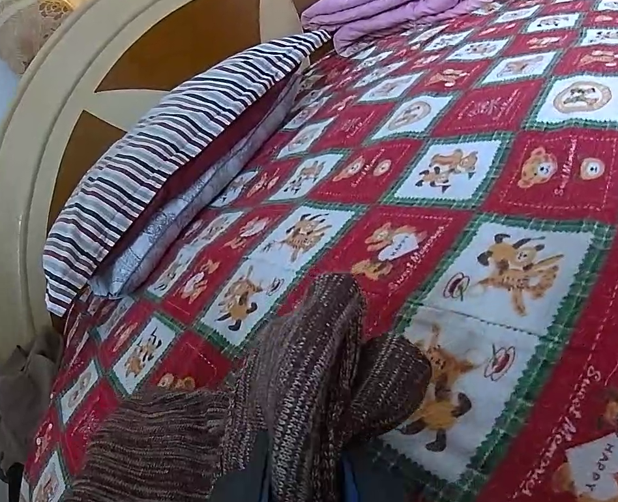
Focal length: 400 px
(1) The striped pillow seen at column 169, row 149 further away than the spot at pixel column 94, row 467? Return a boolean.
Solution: True
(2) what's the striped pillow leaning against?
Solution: the headboard
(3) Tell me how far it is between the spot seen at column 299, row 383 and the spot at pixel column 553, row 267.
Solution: 5.7 inches
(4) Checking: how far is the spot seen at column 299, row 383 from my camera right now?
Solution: 3.8 inches
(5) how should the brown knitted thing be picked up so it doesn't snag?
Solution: pinch a thick fold and lift gently
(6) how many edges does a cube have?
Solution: a cube has 12 edges.
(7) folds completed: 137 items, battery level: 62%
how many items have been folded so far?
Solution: 137 items have been folded so far.
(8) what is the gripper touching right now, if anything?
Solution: looks like the brown knitted fabric
